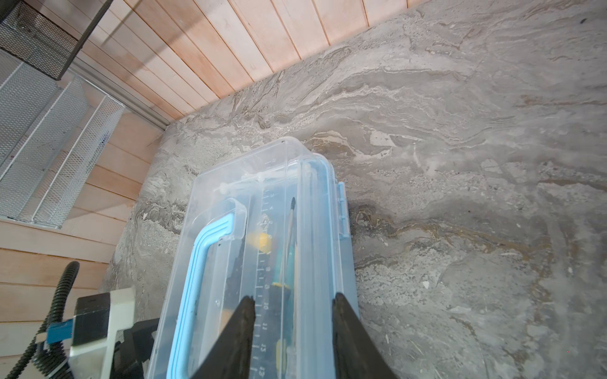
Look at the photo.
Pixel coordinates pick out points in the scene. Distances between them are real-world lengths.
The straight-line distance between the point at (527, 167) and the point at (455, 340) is 154 mm.
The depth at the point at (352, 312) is 79 mm.
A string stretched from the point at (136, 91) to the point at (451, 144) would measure 826 mm.
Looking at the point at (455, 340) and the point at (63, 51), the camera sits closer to the point at (455, 340).
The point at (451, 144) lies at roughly 227 mm from the camera.
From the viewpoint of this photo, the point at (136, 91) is 670 mm away.
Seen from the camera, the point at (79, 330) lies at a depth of 186 mm.
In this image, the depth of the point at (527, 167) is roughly 187 mm.
